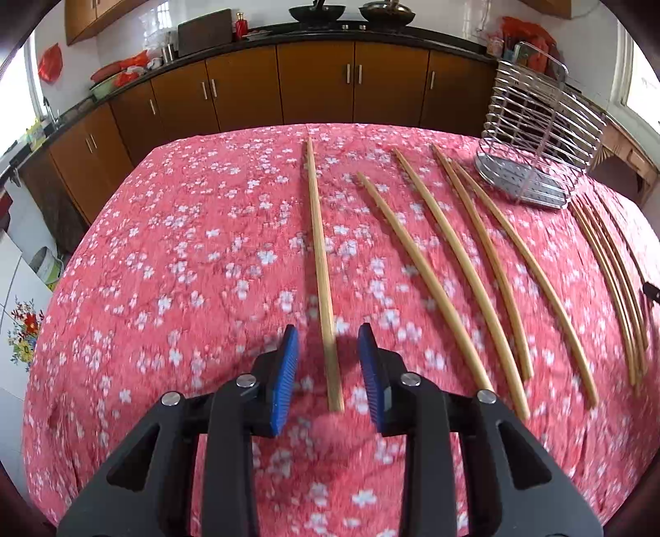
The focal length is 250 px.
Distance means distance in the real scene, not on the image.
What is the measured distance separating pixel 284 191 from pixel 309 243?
0.065 meters

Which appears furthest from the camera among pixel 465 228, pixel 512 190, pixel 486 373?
pixel 512 190

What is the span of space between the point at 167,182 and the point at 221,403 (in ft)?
0.831

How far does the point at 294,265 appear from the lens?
15.7 centimetres

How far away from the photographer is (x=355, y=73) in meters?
0.987

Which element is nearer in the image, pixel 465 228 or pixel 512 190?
pixel 465 228

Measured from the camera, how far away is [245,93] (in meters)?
1.050

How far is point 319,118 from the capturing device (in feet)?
3.949

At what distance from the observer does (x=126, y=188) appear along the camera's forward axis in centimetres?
22.8

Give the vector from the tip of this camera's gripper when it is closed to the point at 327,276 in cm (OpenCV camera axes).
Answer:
(-0.1, -3.0, 2.1)

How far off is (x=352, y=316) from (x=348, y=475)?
84 mm

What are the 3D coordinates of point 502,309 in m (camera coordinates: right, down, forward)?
(0.112, 0.026, 0.135)

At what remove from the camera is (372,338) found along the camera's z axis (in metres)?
0.104

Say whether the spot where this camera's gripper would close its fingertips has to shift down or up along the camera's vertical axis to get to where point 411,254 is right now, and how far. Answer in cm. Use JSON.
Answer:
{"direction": "up", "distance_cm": 4.4}

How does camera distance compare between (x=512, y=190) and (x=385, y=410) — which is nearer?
(x=385, y=410)

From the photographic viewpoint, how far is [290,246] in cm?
16.7

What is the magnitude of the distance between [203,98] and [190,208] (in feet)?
4.369

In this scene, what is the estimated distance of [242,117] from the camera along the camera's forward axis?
1.165 meters

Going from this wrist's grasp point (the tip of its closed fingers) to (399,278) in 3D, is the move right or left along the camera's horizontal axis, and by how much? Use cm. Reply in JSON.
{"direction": "right", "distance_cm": 4.3}

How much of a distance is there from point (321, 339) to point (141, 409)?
0.376 feet

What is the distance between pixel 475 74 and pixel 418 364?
59.94 inches

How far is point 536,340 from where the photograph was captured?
0.392 ft

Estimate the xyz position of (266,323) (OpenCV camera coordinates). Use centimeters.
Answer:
(-3.4, 3.0, 13.4)

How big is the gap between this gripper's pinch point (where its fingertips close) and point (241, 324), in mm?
49

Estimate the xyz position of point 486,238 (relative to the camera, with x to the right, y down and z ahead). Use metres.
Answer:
(0.118, -0.023, 0.166)

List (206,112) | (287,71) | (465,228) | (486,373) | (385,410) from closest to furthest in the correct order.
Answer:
(385,410), (486,373), (465,228), (287,71), (206,112)

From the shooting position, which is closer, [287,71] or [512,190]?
[512,190]
